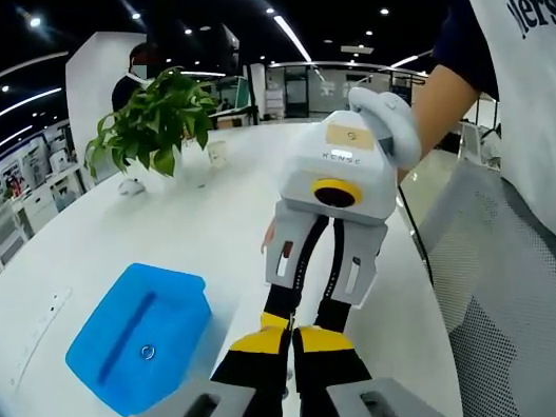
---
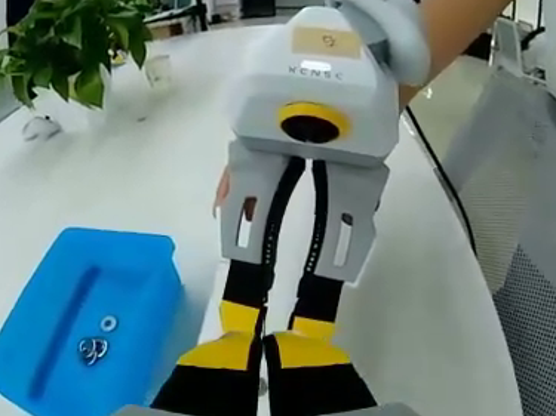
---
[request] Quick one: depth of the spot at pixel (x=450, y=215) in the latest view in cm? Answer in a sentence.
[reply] The estimated depth of the spot at pixel (x=450, y=215) in the latest view from the camera is 30.9 centimetres.
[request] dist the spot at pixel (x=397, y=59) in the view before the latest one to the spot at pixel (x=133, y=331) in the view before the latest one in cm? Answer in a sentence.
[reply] The actual distance between the spot at pixel (x=397, y=59) in the view before the latest one and the spot at pixel (x=133, y=331) in the view before the latest one is close to 670.6 centimetres.
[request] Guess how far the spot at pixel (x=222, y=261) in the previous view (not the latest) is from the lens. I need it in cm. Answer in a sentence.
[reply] The spot at pixel (x=222, y=261) in the previous view (not the latest) is at a depth of 31.6 centimetres.
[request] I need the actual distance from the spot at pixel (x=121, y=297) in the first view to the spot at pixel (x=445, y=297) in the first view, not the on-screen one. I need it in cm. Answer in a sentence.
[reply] Measured point to point, the spot at pixel (x=121, y=297) in the first view and the spot at pixel (x=445, y=297) in the first view are 43.0 centimetres apart.
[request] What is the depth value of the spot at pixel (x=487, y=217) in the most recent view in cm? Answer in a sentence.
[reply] Looking through the camera, the spot at pixel (x=487, y=217) in the most recent view is about 29.9 centimetres away.
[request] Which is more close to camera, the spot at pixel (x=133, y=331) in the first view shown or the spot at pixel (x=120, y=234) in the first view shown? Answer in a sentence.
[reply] Weighing the spot at pixel (x=133, y=331) in the first view shown against the spot at pixel (x=120, y=234) in the first view shown for camera distance, the nearer is the spot at pixel (x=133, y=331) in the first view shown.
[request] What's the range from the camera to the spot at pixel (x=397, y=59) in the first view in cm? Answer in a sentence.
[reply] Looking through the camera, the spot at pixel (x=397, y=59) in the first view is about 427.7 centimetres away.
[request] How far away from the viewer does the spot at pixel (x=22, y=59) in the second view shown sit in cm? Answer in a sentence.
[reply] The distance from the camera to the spot at pixel (x=22, y=59) in the second view shown is 35.9 centimetres.
